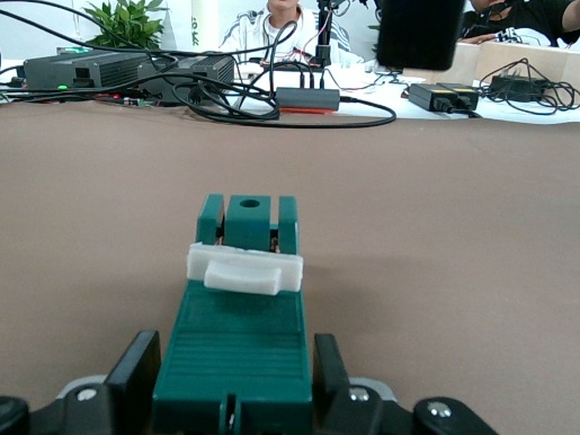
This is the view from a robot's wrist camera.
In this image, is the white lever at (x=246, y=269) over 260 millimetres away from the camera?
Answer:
no
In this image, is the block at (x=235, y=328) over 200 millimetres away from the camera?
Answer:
no
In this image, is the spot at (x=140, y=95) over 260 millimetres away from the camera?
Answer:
yes
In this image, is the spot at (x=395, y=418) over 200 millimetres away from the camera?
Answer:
no
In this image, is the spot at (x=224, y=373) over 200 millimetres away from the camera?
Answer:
no
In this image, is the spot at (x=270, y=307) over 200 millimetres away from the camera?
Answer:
no
